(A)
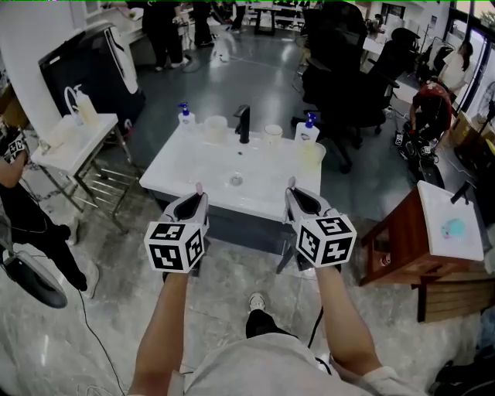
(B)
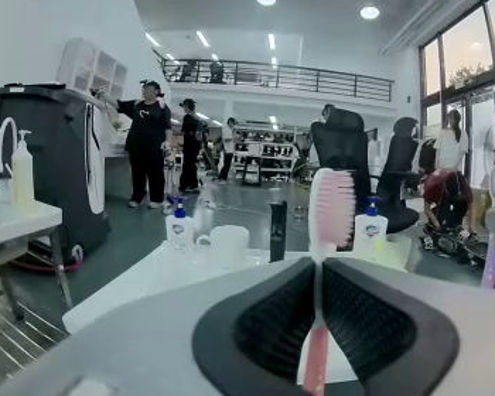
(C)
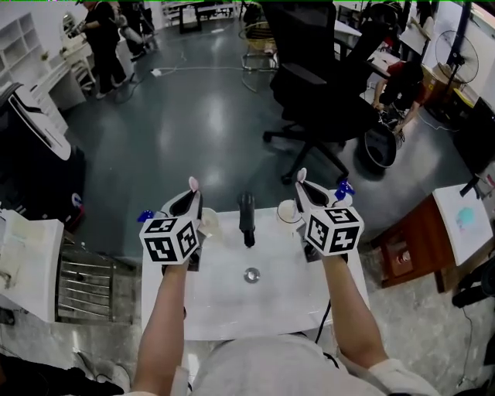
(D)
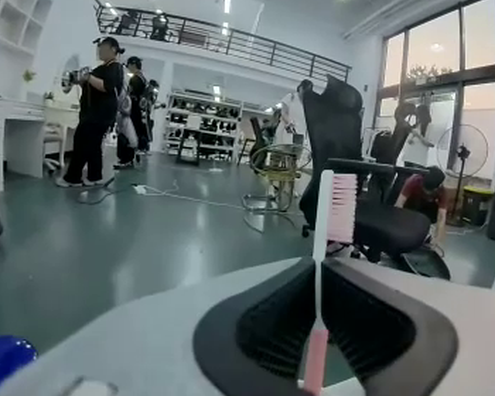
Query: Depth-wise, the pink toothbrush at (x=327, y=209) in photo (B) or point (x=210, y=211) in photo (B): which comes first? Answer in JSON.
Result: {"estimate": "pink toothbrush at (x=327, y=209) in photo (B)"}
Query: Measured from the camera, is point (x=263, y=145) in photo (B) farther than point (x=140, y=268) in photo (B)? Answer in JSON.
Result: {"estimate": true}
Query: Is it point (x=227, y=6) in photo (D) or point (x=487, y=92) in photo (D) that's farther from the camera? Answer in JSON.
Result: {"estimate": "point (x=227, y=6) in photo (D)"}
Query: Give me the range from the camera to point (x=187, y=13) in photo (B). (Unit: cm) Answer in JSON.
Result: {"estimate_cm": 485}
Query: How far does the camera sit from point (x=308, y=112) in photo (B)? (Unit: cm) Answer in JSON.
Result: {"estimate_cm": 561}
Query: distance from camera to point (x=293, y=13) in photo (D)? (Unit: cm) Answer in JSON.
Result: {"estimate_cm": 436}
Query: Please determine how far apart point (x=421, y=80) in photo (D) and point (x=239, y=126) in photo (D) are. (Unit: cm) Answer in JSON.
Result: {"estimate_cm": 458}
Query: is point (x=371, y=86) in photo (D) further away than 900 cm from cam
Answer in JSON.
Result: {"estimate": false}
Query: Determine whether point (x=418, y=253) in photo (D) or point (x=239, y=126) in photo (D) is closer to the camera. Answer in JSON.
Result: {"estimate": "point (x=418, y=253) in photo (D)"}
